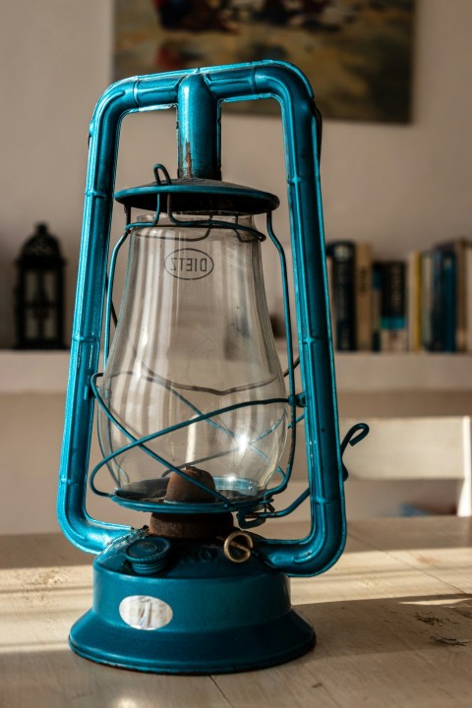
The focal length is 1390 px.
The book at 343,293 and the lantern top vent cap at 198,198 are 1.5 m apart.
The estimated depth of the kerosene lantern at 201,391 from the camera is 0.8 m.
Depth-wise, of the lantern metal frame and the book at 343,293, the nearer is the lantern metal frame.
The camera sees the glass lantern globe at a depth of 0.8 m.
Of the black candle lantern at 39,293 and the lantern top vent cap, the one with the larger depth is the black candle lantern.
